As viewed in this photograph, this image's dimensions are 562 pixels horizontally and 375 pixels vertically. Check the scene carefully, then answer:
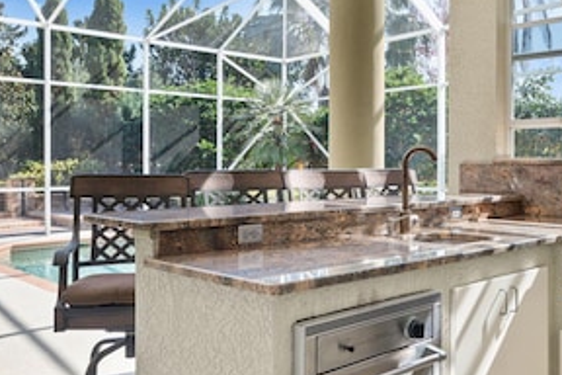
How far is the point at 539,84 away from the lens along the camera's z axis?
3553 mm

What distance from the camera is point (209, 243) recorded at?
212 centimetres

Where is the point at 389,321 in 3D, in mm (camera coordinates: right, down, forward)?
(321, 390, 1838)

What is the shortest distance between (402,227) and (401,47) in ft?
21.9

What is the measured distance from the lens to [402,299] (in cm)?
189

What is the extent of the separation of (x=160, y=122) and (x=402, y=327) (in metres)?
9.02

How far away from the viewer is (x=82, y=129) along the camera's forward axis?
974 cm

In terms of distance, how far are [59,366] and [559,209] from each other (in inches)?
119

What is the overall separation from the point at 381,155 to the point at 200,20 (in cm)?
660

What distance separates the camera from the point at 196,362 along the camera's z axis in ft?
6.03

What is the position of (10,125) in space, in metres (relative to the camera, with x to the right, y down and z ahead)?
(-3.77, -0.88, 9.18)

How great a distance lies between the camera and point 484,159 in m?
3.67

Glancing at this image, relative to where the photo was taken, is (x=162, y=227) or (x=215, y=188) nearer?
(x=162, y=227)

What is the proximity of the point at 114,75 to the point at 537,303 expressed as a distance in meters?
8.65

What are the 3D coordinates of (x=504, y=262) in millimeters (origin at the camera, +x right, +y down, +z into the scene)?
(853, 286, 2336)

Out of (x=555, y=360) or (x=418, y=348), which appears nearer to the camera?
(x=418, y=348)

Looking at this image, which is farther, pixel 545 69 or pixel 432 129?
pixel 432 129

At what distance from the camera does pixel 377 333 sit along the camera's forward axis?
5.94 ft

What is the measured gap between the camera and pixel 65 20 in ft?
31.1

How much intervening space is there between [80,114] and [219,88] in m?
2.35

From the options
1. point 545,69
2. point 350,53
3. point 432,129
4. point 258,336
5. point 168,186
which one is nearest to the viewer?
point 258,336

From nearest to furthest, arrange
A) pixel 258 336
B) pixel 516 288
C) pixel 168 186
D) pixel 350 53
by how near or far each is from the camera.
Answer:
pixel 258 336 → pixel 516 288 → pixel 168 186 → pixel 350 53

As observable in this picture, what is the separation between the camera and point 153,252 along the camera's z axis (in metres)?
1.99
